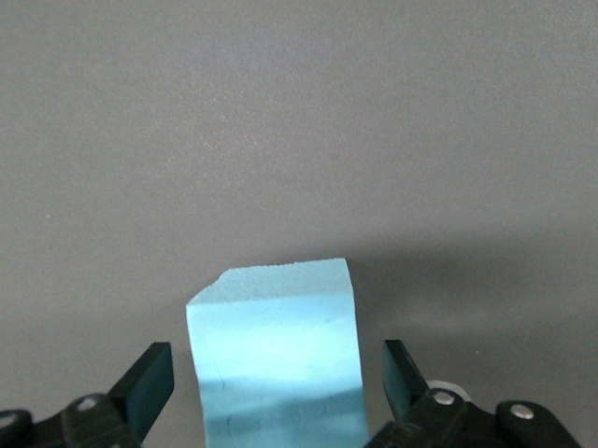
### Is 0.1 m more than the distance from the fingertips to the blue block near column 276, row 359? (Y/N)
Y

